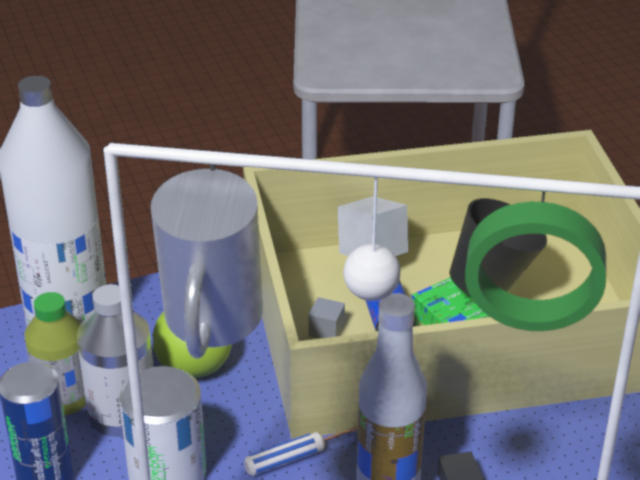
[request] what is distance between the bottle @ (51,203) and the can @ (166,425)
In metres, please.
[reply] Around 0.25 m, point to point.
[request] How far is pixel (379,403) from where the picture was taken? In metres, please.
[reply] The depth is 1.21 m.
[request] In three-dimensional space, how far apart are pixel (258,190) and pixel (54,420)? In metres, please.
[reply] They're about 0.37 m apart.
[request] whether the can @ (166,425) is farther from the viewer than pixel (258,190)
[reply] No
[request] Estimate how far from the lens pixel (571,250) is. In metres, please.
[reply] 1.60 m or so.
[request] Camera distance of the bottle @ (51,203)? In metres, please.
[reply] I'd estimate 1.33 m.
